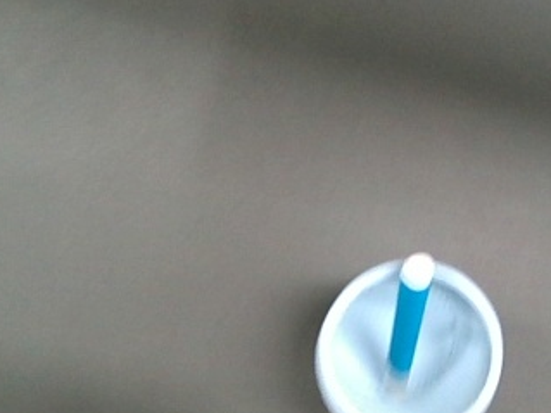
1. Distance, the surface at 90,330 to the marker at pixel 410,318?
0.21 metres
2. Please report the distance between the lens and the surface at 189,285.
0.42 metres
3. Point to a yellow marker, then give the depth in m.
yellow marker not found
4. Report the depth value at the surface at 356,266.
0.42 metres
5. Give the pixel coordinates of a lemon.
not in frame
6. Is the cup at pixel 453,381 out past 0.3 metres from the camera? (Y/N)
Y
